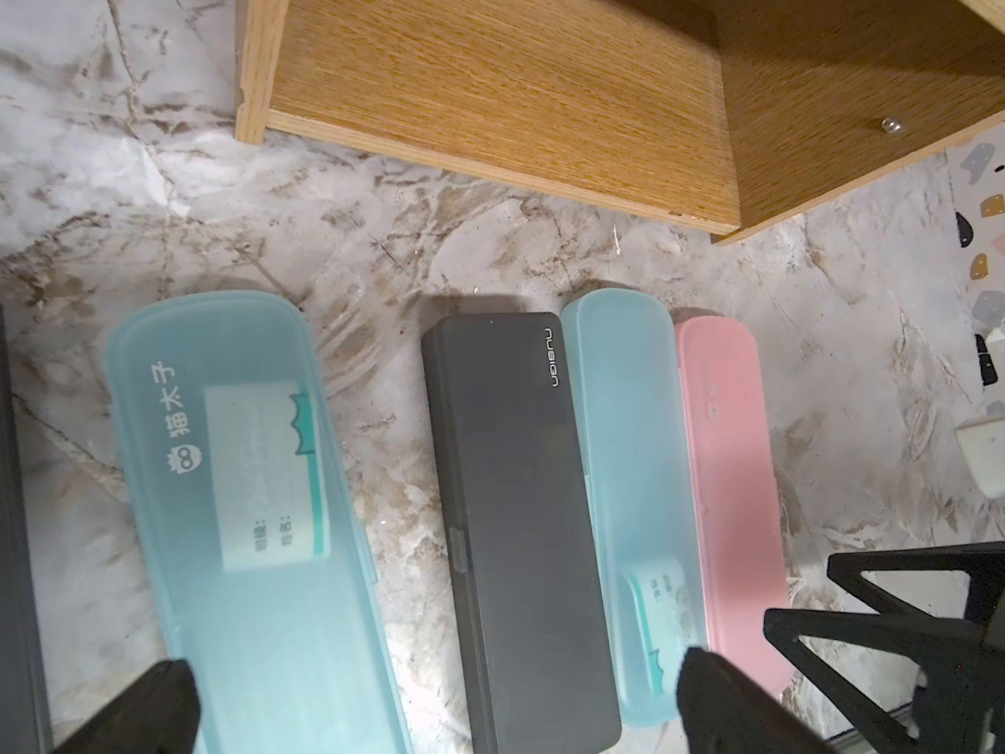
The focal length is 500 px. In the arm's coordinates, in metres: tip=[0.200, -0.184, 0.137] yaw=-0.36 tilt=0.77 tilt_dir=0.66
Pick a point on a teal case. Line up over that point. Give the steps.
Teal case: at (250, 530)
Spot straight below the gripper: (308, 584)
Gap right in the picture ≈ -0.022 m
Gap up in the picture ≈ 0.019 m
Picture right, in the arm's axes = (cos(yaw), sin(yaw)) = (cos(-0.36), sin(-0.36)) = (0.936, -0.352)
Picture up, in the arm's axes = (-sin(yaw), cos(yaw)) = (0.352, 0.936)
Move = gap right × picture right + gap up × picture up = -0.022 × (0.936, -0.352) + 0.019 × (0.352, 0.936) = (-0.014, 0.026) m
Target = tip + move = (0.200, -0.184) + (-0.014, 0.026) = (0.186, -0.158) m
Distance to move = √((-0.014)² + 0.026²) = 0.030 m
Already lined up (within 0.02 m)? 0.030 ≥ 0.02, so no
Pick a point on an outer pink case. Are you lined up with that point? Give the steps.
Outer pink case: at (727, 430)
Spot straight below the gripper: (308, 584)
Gap right in the picture ≈ 0.255 m
Gap up in the picture ≈ 0.066 m
Picture right, in the arm's axes = (cos(yaw), sin(yaw)) = (cos(-0.36), sin(-0.36)) = (0.936, -0.352)
Picture up, in the arm's axes = (-sin(yaw), cos(yaw)) = (0.352, 0.936)
Move = gap right × picture right + gap up × picture up = 0.255 × (0.936, -0.352) + 0.066 × (0.352, 0.936) = (0.262, -0.028) m
Target = tip + move = (0.200, -0.184) + (0.262, -0.028) = (0.462, -0.212) m
Distance to move = √(0.262² + (-0.028)²) = 0.263 m
Lined up (within 0.02 m)? 0.263 ≥ 0.02, so no
